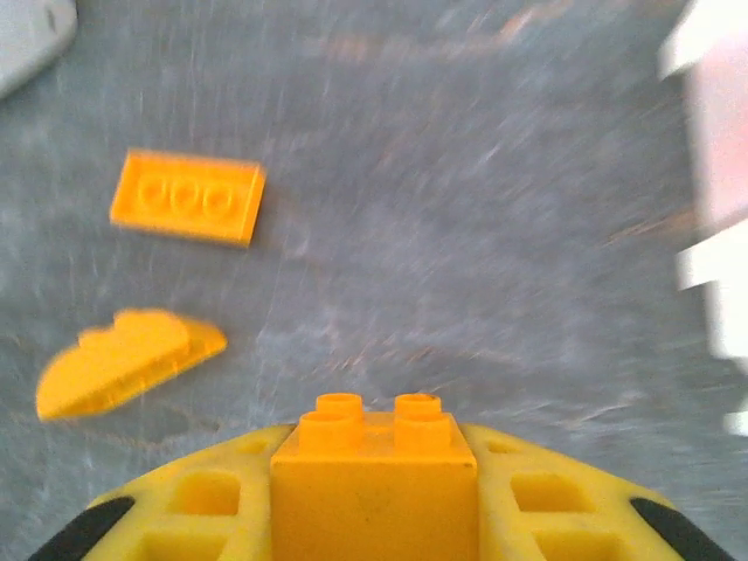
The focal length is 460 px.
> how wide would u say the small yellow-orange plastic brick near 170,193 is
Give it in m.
0.035
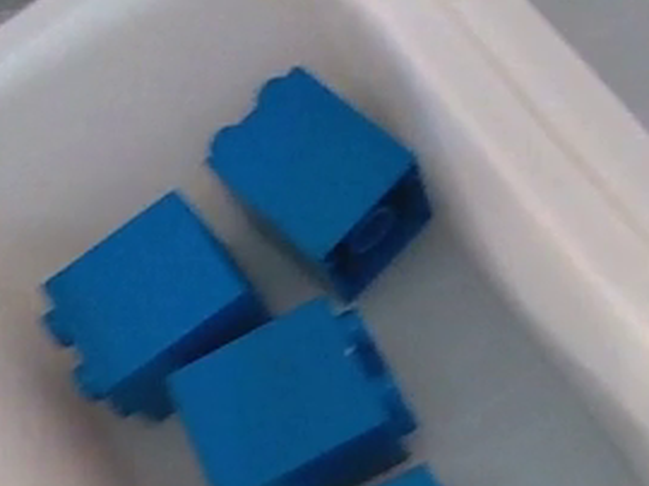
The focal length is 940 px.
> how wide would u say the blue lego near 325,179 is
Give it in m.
0.033
